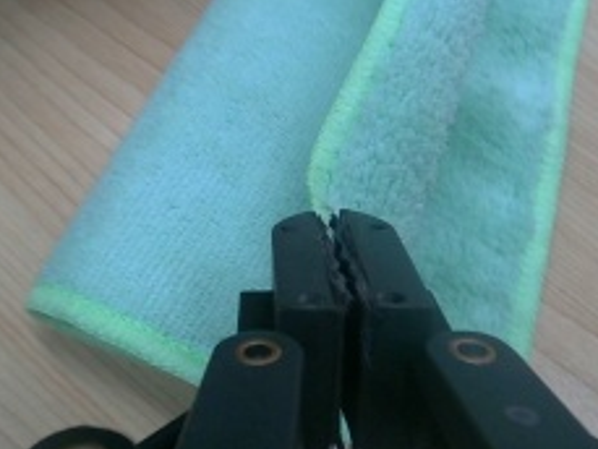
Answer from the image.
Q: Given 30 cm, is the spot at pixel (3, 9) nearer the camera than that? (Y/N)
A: Y.
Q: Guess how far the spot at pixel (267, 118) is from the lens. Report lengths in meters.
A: 0.181
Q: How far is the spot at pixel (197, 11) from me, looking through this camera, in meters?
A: 0.209
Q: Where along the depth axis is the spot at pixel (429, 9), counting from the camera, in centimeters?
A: 17.4
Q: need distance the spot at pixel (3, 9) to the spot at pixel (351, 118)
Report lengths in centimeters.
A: 15.1
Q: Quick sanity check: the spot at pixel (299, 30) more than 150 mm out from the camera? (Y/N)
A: Y.
